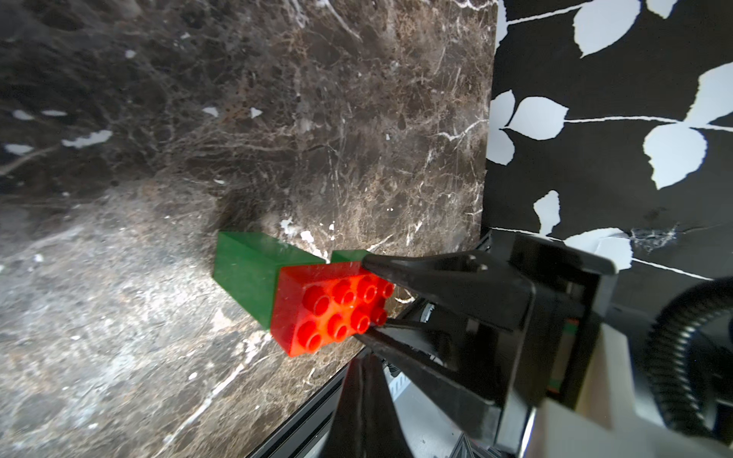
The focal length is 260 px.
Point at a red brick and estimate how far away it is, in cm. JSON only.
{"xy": [330, 310], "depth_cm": 10.6}
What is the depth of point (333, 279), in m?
0.11
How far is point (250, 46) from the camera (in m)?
0.17
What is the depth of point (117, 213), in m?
0.14
